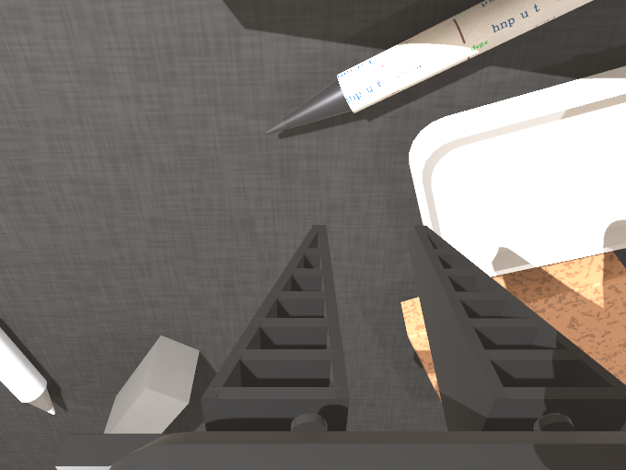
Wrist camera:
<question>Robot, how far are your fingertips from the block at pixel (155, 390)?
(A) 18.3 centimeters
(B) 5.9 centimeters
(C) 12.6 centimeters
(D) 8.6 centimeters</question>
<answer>(A) 18.3 centimeters</answer>
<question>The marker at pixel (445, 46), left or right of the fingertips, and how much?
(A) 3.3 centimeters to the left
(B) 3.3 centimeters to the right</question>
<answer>(B) 3.3 centimeters to the right</answer>
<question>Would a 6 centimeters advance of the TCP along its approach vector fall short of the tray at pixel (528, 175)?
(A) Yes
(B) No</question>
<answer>(A) Yes</answer>
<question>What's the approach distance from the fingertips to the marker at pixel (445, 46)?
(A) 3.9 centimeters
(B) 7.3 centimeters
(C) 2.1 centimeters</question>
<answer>(B) 7.3 centimeters</answer>
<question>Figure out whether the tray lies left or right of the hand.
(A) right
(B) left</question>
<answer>(A) right</answer>
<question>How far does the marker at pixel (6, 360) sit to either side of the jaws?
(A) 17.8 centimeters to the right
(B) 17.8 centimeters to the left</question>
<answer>(B) 17.8 centimeters to the left</answer>
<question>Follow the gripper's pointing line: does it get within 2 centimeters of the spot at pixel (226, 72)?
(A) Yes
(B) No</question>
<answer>(B) No</answer>
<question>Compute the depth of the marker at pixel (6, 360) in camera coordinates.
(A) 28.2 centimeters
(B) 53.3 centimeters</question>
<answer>(A) 28.2 centimeters</answer>
